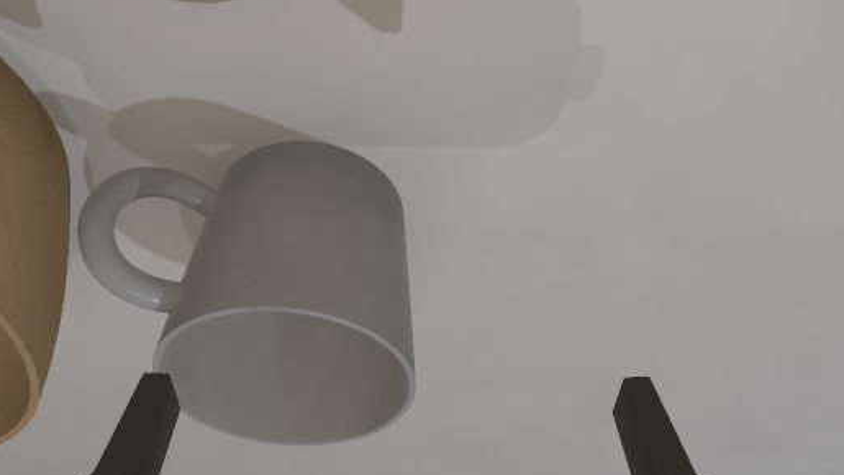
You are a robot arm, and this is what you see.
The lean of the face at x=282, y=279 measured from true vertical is 3 degrees.
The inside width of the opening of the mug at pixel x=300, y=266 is 3.1 inches.
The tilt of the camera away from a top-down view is 46 degrees.
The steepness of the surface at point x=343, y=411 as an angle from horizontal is 87 degrees.
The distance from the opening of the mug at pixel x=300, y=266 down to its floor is 2.9 inches.
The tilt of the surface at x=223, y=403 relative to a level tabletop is 87 degrees.
